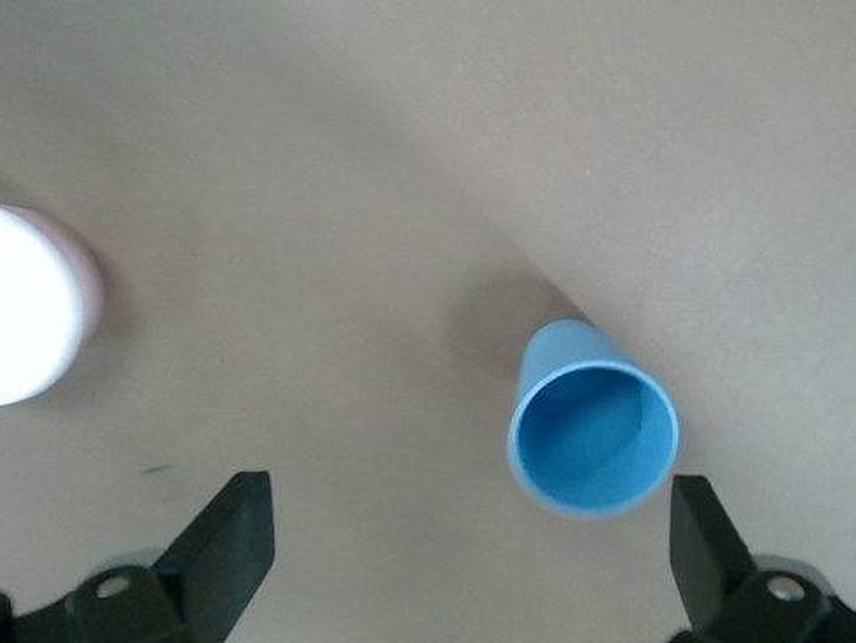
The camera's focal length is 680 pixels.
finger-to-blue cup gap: 8.6 inches
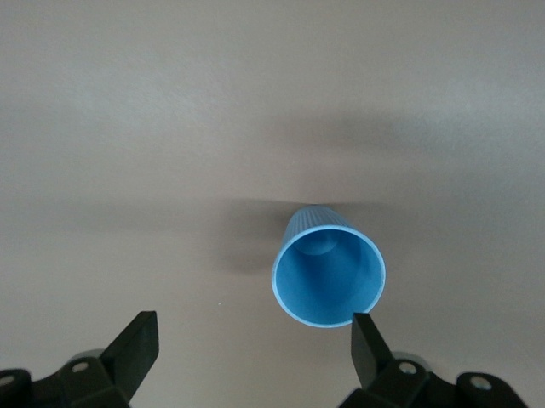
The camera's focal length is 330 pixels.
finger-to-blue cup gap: 6.3 inches
